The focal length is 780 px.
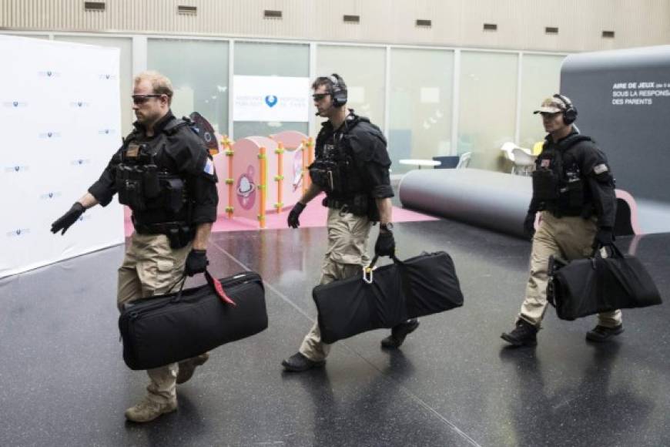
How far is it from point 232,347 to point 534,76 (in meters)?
15.9

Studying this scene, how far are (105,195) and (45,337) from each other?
1.87 m

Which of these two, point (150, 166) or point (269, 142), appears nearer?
point (150, 166)

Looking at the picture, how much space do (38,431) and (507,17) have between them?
17.3 metres

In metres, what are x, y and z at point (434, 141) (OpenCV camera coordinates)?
(2.42, -1.99, 18.83)

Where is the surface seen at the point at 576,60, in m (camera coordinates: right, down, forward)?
(3.92, -2.65, 12.62)

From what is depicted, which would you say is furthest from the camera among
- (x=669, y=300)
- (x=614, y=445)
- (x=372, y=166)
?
(x=669, y=300)

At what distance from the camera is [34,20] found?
15586 mm

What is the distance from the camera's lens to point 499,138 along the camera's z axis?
19.5m

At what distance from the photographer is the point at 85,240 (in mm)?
9023

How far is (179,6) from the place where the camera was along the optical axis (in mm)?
16422

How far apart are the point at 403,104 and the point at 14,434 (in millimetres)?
15256

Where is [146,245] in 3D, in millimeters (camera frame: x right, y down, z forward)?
(-1029, 120, 4242)

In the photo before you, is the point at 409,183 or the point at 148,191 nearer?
the point at 148,191

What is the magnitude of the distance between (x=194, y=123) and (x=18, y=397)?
1931 mm

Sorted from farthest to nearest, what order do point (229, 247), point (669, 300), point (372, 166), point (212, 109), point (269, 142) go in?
point (212, 109)
point (269, 142)
point (229, 247)
point (669, 300)
point (372, 166)

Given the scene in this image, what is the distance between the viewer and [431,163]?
663 inches

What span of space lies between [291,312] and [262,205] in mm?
4875

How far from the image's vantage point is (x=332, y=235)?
201 inches

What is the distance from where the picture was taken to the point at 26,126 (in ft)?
26.0

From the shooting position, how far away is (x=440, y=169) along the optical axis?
45.5ft

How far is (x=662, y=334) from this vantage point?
6066 millimetres
